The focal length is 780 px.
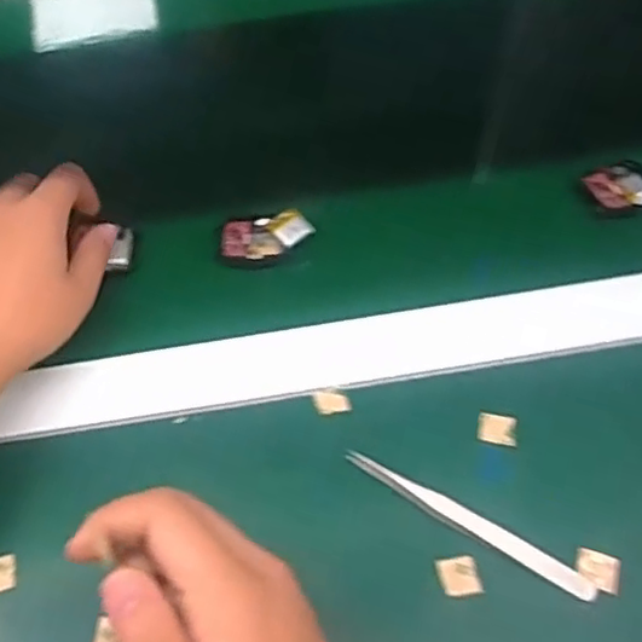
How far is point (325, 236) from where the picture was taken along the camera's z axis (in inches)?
22.66

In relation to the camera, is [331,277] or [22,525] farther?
[331,277]

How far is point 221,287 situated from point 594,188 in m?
0.258

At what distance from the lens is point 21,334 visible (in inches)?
14.83

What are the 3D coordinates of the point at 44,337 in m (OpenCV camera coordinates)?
(-0.143, 0.009, 0.392)

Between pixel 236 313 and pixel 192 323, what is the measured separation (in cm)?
3.3

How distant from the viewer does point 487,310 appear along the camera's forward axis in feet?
1.501

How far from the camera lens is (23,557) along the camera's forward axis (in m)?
0.377

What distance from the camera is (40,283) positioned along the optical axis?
0.388 metres

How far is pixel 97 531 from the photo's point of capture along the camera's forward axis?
28.5 centimetres

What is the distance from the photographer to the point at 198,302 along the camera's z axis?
56.6cm

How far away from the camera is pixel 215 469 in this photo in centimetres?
40.6

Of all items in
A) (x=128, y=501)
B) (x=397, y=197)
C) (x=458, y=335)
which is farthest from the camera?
(x=397, y=197)

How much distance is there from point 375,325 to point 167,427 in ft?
0.432

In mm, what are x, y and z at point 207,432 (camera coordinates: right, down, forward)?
(-60, 58, 414)

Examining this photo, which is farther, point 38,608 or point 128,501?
point 38,608

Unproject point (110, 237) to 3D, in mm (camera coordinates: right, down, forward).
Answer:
(-127, -50, 457)

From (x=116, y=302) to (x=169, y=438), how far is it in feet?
0.562

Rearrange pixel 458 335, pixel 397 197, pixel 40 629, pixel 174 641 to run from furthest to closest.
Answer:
pixel 397 197, pixel 458 335, pixel 40 629, pixel 174 641

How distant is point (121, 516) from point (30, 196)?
0.207 meters

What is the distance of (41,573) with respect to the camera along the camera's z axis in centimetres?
37.4

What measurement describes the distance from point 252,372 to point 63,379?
10.4cm
